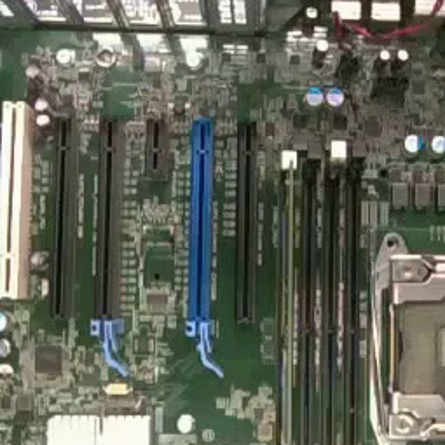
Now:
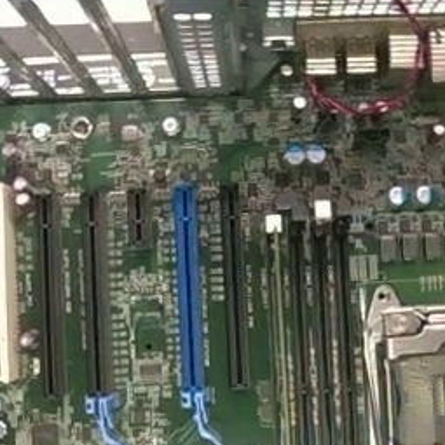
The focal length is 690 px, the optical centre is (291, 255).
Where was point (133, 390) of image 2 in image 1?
[138, 318]
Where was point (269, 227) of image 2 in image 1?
[284, 163]
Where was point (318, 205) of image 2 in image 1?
[334, 145]
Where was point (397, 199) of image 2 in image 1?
[411, 148]
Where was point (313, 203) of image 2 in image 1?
[329, 144]
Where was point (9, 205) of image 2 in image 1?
[29, 125]
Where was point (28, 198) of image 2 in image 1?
[48, 120]
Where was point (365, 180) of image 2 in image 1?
[382, 128]
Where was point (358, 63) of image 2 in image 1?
[383, 10]
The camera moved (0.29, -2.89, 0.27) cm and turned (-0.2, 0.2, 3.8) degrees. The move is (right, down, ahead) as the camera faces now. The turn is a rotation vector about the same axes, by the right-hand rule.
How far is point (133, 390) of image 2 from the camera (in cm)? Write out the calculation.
In image 1: (138, 318)
Lens distortion: small
Without the rotation = (138, 318) rotated by (0.2, -0.2, -3.8) degrees = (140, 326)
Disparity in y = 326 − 390 = -64 px
Pixels from centre = 326 − 255 = 71 px
Depth = (focal length × move down − pixels from centre × move ahead) / disparity = (690 × (-2.89) − 71 × 0.27) / (-64) = (-1994.1 − 19.17) / (-64) = -2013.27 / (-64) = 31.5 cm
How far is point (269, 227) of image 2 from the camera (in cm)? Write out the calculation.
In image 1: (284, 163)
Lens distortion: small
Without the rotation = (284, 163) rotated by (0.2, -0.2, -3.8) degrees = (275, 161)
Disparity in y = 161 − 227 = -66 px
Pixels from centre = 161 − 255 = -94 px
Depth = (focal length × move down − pixels from centre × move ahead) / disparity = (690 × (-2.89) − (-94) × 0.27) / (-66) = (-1994.1 − (-25.38)) / (-66) = -1968.72 / (-66) = 29.8 cm
